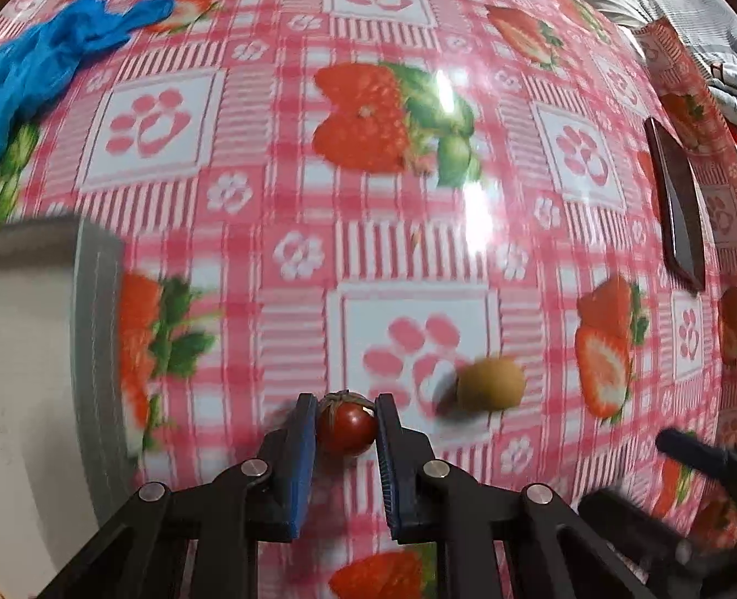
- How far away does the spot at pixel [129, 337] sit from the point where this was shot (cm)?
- 11.3 centimeters, roughly.
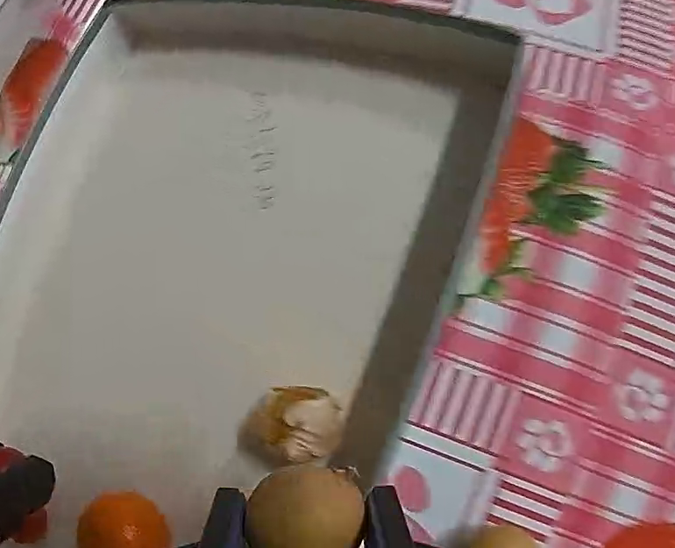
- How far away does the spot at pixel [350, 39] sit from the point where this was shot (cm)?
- 22.1 centimeters, roughly.
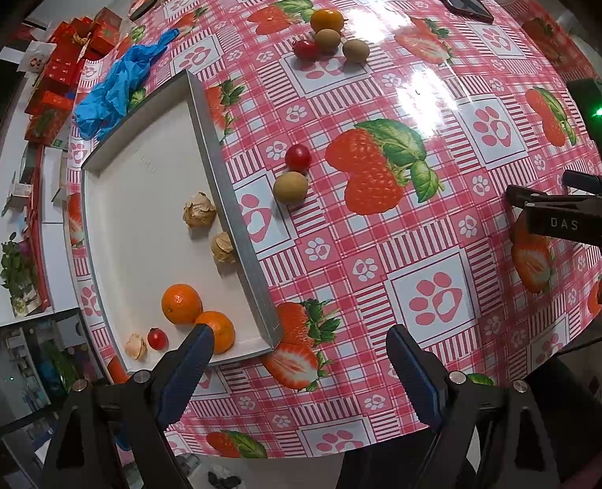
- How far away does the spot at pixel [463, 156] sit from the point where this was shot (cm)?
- 17.0 centimeters, roughly.
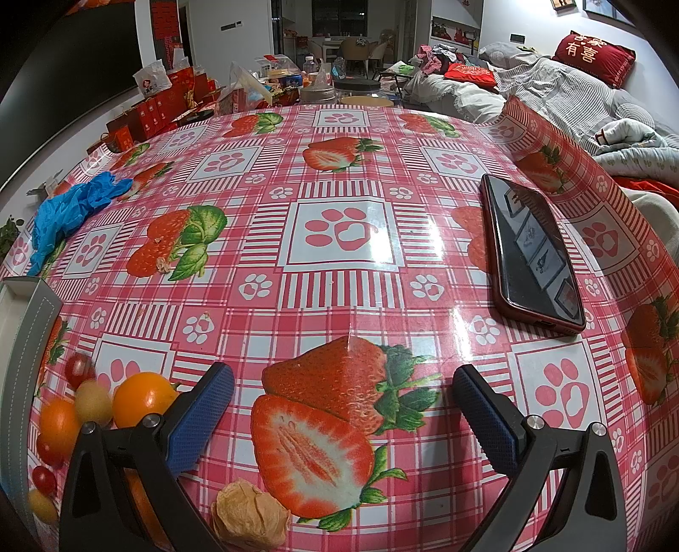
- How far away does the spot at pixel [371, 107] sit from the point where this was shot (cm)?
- 34.4 centimeters, roughly.
